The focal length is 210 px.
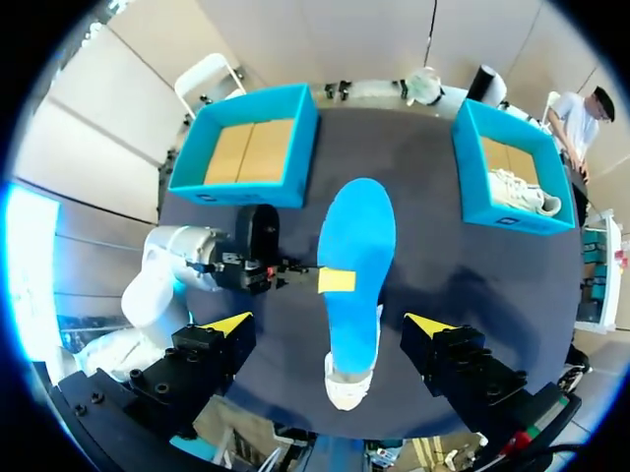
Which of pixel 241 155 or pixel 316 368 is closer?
pixel 316 368

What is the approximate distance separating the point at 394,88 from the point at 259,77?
117.4cm

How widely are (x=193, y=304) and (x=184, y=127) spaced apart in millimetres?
2388

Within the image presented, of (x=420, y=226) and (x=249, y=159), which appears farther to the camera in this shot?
(x=249, y=159)

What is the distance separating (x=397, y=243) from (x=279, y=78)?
1.740 metres

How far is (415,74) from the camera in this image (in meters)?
1.115

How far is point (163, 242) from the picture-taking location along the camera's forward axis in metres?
0.254

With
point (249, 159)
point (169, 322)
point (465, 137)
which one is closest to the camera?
point (169, 322)

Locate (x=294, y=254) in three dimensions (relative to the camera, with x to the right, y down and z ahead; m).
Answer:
(-0.083, 0.030, 0.498)

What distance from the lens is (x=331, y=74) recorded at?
4.178ft

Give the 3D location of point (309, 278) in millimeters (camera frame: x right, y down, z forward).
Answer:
(-21, 40, 221)

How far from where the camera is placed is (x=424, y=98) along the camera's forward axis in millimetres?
1271

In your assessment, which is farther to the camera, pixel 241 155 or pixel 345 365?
pixel 241 155

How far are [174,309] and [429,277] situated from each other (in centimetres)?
50.8

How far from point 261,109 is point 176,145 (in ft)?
6.875

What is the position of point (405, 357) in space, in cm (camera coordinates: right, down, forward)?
(18.3, 27.9, 42.0)

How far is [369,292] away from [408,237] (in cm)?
28.1

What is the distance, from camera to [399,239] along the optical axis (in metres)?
0.464

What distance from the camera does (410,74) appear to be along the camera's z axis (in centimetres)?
113.1

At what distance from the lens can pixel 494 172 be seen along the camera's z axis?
38.0 cm

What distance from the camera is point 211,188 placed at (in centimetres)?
41.1

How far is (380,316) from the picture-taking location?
0.446 metres

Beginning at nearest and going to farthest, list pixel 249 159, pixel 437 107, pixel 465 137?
pixel 465 137 → pixel 249 159 → pixel 437 107
